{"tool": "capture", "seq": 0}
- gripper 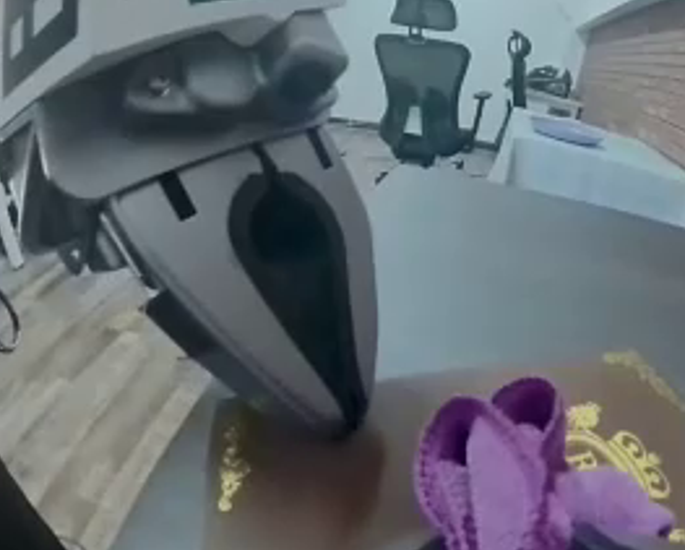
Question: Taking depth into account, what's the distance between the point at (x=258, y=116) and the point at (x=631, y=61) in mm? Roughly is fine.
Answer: 2517mm.

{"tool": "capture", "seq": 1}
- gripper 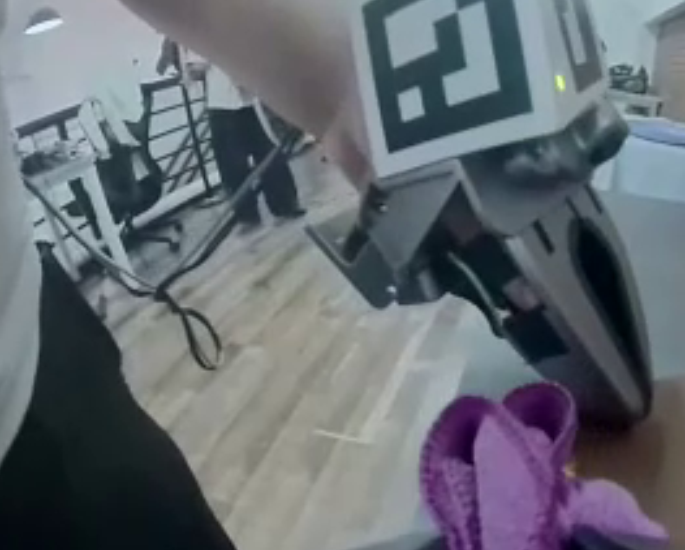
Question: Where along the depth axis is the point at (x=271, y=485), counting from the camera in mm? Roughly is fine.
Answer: 1052mm.

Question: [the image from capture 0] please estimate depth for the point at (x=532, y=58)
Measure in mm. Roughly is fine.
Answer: 3274mm.

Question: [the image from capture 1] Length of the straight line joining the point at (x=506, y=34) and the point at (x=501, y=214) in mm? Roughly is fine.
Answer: 51mm.

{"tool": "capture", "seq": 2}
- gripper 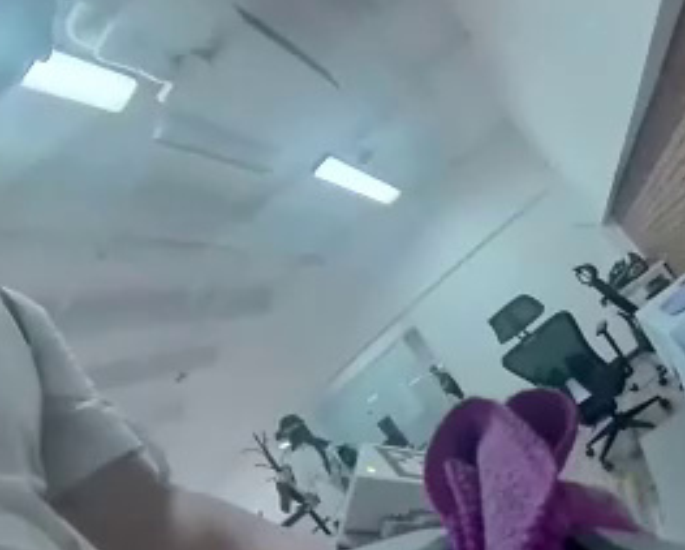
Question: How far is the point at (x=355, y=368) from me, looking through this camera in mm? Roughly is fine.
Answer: 5127mm.

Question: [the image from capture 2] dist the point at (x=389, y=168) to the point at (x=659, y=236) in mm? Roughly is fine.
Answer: 2717mm.

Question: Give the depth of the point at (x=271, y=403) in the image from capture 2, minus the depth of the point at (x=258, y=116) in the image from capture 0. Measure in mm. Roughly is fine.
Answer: 4853mm.

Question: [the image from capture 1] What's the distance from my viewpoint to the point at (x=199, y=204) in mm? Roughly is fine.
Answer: 3596mm.

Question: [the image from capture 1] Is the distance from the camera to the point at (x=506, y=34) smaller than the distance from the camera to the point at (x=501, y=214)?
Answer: Yes.

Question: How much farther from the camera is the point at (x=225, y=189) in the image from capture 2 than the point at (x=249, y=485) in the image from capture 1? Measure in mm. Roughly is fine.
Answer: 2370mm.

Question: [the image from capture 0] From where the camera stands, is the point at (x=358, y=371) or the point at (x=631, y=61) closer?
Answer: The point at (x=358, y=371).

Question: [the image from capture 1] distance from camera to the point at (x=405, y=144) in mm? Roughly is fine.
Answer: 124mm.

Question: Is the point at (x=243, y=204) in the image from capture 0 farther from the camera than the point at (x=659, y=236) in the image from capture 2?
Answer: No.

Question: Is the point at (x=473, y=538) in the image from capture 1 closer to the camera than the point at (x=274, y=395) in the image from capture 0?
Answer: Yes.

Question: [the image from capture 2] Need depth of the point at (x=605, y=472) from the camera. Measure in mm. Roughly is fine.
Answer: 1757mm.

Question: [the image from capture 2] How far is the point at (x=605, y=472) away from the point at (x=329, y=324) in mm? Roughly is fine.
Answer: 3963mm.

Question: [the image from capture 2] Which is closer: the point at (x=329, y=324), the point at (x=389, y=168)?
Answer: The point at (x=389, y=168).

